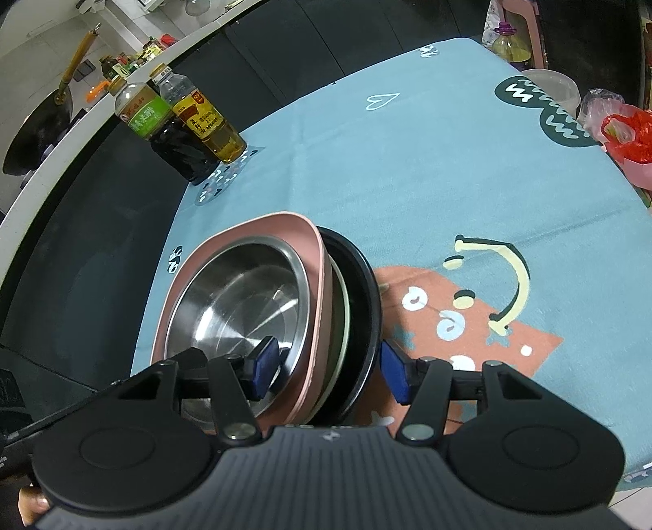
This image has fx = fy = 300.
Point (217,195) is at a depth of 43.0 cm.
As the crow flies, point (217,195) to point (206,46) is 98.3 cm.
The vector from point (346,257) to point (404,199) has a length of 11.0 cm.
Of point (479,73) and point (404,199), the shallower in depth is point (404,199).
